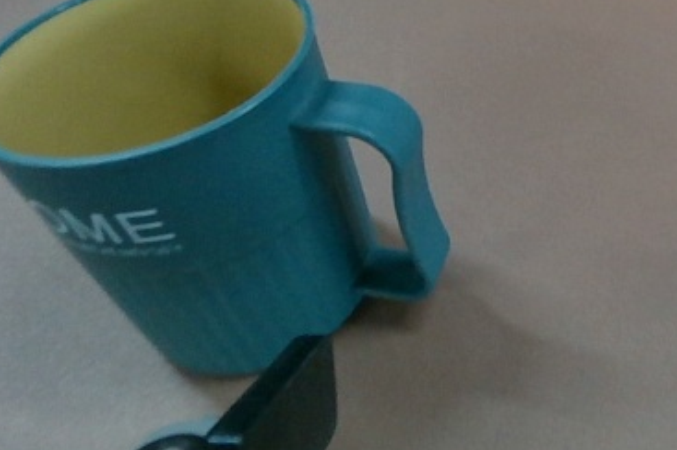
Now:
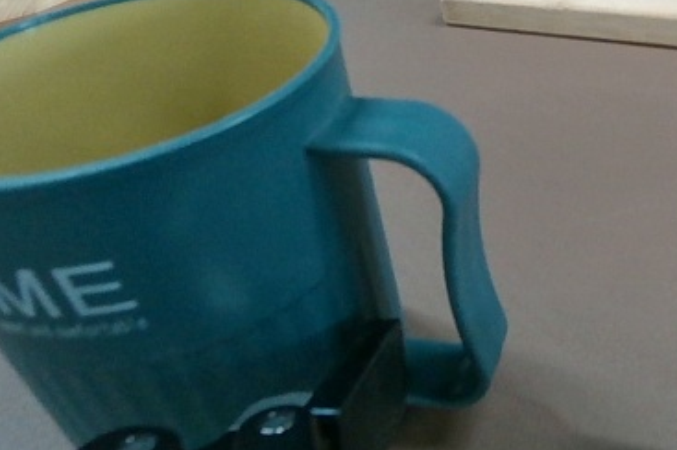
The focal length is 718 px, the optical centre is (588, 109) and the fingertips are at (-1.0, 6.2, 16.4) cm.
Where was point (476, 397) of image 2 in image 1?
[425, 293]
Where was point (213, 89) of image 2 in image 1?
[211, 56]
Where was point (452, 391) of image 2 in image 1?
[406, 288]
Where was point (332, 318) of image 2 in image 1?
[315, 236]
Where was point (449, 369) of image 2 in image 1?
[404, 272]
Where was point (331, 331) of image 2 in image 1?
[313, 248]
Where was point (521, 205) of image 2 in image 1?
[475, 131]
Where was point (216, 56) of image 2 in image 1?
[212, 30]
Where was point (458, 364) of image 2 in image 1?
[411, 269]
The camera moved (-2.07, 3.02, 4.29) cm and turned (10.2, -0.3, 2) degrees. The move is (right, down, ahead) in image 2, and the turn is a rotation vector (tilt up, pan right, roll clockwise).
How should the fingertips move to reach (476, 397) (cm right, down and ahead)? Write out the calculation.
Same point in image 1: (425, 293)
Lens distortion: small
Corrected for the turn = (425, 293) rotated by (-10.2, 0.3, -2) degrees = (428, 443)
Shift in x = 428 - 476 = -48 px
Pixels from centre = 428 - 588 = -160 px
Depth = (focal length · move right - pixels from centre · move ahead) / shift = (718 · (-2.07) - (-160) · 4.29) / (-48) = (-1486.26 - (-686.4)) / (-48) = -799.86 / (-48) = 16.7 cm
Right of the camera = (x - centre x) · depth / focal length = (476 - 588) · 16.7 / 718 = -2.6 cm
Down from the camera = (y - centre y) · depth / focal length = (397 - 109) · 16.7 / 718 = 6.7 cm
Offset = (right, down, depth) - fingertips = (-2.6, 6.7, 16.7) - (-1.0, 6.2, 16.4) = (-1.6, 0.5, 0.3) cm
Between the fingers? yes
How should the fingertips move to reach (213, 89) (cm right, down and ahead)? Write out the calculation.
Same point in image 1: (211, 56)
Lens distortion: small
Corrected for the turn = (211, 56) rotated by (-10.2, 0.3, -2) degrees = (215, 197)
Shift in y = 197 - 89 = 108 px
Pixels from centre = 197 - 109 = 88 px
Depth = (focal length · move down - pixels from centre · move ahead) / shift = (718 · 3.02 - 88 · 4.29) / 108 = (2168.36 - 377.52) / 108 = 1790.84 / 108 = 16.6 cm
Right of the camera = (x - centre x) · depth / focal length = (213 - 588) · 16.6 / 718 = -8.7 cm
Down from the camera = (y - centre y) · depth / focal length = (89 - 109) · 16.6 / 718 = -0.5 cm
Offset = (right, down, depth) - fingertips = (-8.7, -0.5, 16.6) - (-1.0, 6.2, 16.4) = (-7.7, -6.7, 0.2) cm
Between the fingers? no
